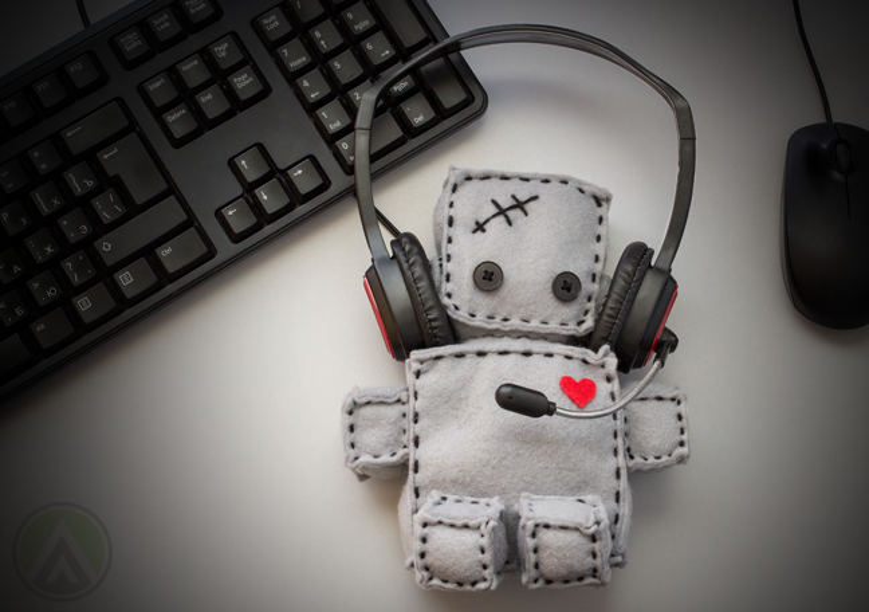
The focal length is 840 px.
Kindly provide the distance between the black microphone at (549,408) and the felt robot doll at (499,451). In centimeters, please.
I'd say 4.2 cm.

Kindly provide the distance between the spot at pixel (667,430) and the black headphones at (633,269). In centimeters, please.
I'd say 8.3 cm.

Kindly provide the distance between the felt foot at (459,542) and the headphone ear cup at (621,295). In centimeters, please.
I'd say 14.1 cm.

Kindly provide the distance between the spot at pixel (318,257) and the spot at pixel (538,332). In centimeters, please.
I'd say 14.8 cm.

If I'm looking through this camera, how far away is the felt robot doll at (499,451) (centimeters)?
It's 40.5 cm away.

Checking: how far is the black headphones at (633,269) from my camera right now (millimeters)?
Maybe 411 mm.

